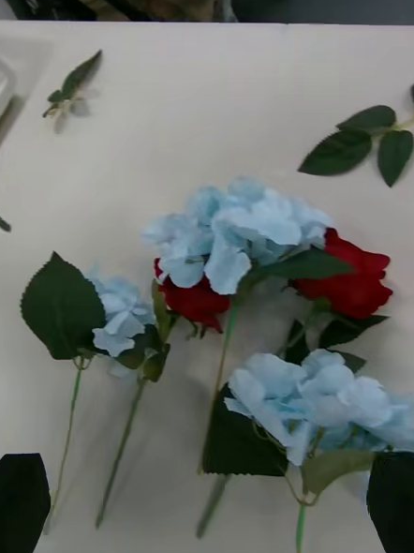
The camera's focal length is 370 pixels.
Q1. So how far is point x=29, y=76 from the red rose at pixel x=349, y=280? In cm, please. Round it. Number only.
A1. 73

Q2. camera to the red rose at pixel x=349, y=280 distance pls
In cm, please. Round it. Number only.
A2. 30

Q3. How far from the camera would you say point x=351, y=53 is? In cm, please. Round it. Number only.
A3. 43

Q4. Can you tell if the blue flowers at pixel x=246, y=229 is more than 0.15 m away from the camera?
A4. yes

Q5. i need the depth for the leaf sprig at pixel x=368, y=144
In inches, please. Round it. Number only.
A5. 15

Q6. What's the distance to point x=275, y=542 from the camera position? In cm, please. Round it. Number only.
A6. 32

